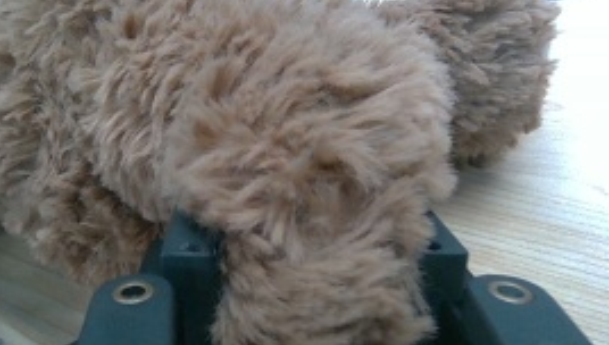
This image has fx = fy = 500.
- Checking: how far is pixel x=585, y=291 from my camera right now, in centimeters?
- 16 cm
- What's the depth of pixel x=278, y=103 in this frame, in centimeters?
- 8 cm
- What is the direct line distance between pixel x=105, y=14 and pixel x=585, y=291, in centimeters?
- 16 cm
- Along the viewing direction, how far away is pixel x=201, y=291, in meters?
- 0.07 m
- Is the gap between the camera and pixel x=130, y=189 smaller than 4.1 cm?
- No
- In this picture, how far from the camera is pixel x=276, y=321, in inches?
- 3 in
